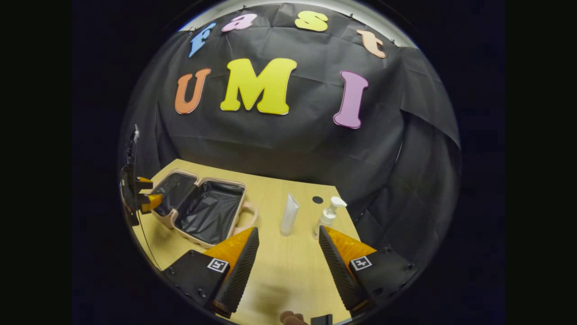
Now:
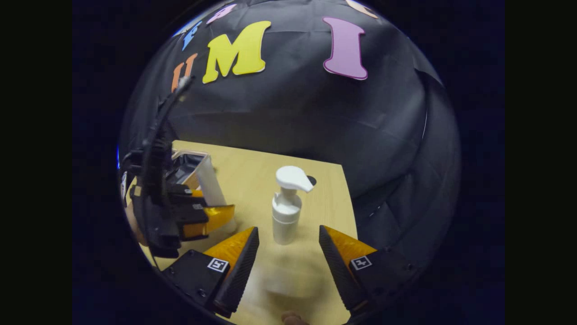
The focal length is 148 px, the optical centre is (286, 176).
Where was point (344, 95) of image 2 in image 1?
[342, 136]
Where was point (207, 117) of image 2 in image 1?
[224, 145]
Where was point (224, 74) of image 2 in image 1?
[247, 107]
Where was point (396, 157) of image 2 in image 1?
[375, 178]
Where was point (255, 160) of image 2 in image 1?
[274, 186]
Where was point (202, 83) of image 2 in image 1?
[219, 109]
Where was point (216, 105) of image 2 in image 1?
[235, 135]
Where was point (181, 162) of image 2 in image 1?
[205, 188]
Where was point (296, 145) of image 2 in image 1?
[302, 173]
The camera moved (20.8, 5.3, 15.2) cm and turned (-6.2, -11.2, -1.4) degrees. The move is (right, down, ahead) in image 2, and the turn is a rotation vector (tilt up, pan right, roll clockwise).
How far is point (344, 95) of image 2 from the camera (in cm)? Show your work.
Match in image 1: (342, 136)
Lens distortion: too large to triangulate
Estimated depth ≈ 46.6 cm
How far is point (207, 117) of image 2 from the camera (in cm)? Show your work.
Match in image 1: (224, 145)
Lens distortion: too large to triangulate
Estimated depth ≈ 60.1 cm
